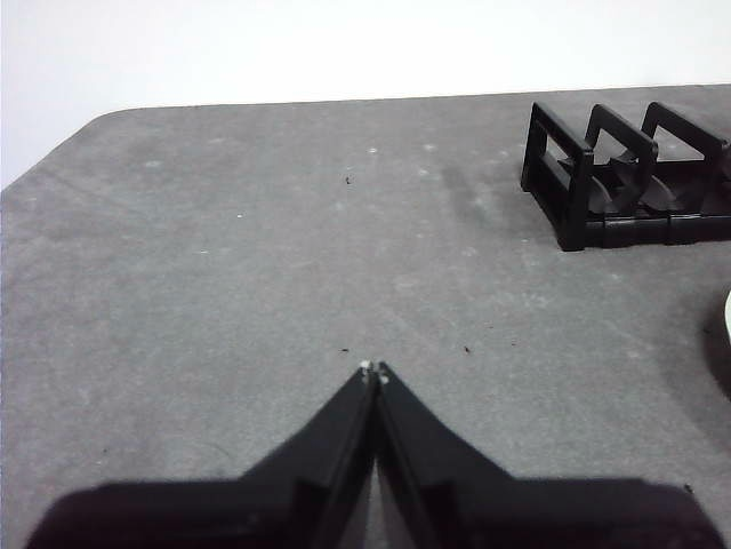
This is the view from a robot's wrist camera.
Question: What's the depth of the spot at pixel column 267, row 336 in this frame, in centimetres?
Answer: around 32.2 centimetres

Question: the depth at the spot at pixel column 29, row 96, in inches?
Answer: around 27.8 inches

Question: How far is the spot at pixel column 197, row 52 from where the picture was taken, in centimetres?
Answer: around 69.7 centimetres

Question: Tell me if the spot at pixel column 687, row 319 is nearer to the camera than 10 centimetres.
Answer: no

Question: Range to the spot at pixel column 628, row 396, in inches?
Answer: around 10.9 inches

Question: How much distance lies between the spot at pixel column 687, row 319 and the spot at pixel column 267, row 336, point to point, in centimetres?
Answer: around 26.1 centimetres

